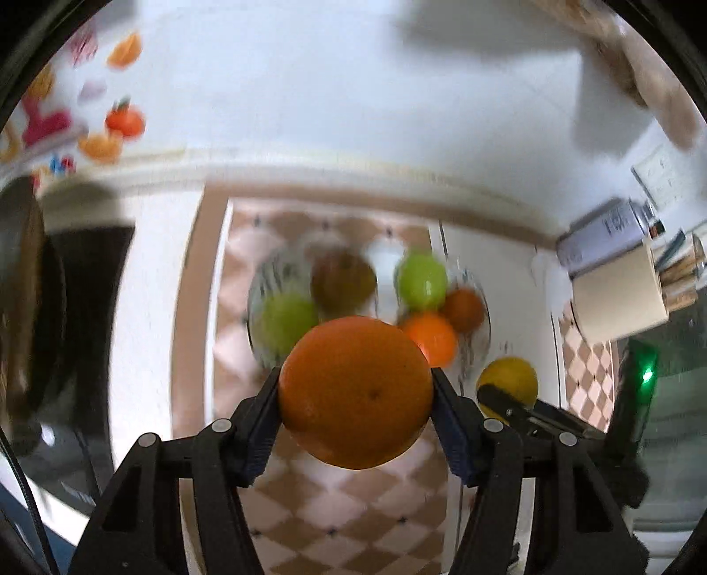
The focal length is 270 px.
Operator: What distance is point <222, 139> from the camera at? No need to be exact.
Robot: 24 centimetres
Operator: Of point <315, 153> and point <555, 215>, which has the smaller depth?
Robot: point <315, 153>
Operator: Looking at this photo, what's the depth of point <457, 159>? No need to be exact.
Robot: 30 centimetres
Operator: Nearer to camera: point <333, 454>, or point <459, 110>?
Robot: point <333, 454>
